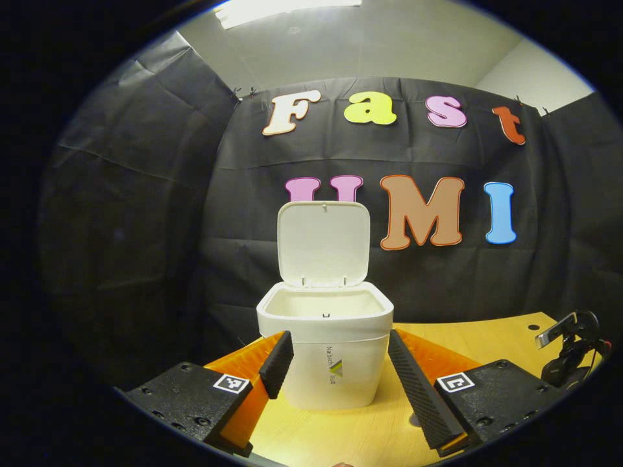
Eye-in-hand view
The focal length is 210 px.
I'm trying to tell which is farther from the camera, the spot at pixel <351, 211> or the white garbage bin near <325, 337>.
the spot at pixel <351, 211>
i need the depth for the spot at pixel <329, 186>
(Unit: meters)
0.732m
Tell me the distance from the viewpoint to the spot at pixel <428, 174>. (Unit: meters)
0.617m
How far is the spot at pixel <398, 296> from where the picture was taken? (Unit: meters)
0.693m
